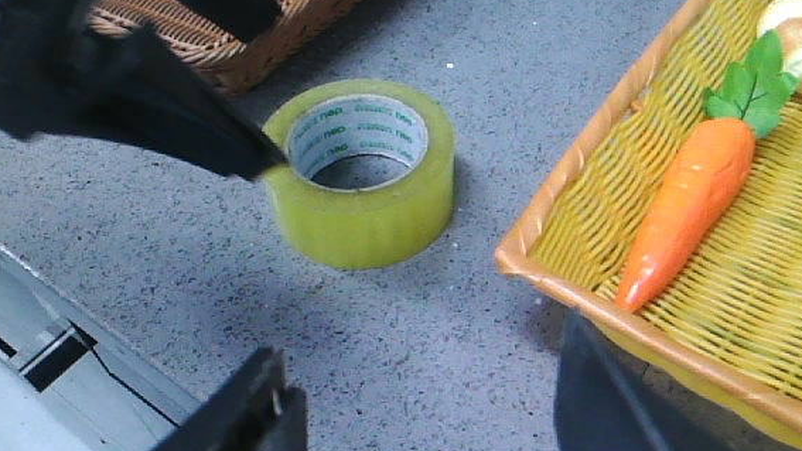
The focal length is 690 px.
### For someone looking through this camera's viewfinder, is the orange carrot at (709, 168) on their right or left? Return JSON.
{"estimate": "right"}

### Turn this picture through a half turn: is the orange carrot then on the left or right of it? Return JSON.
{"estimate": "left"}

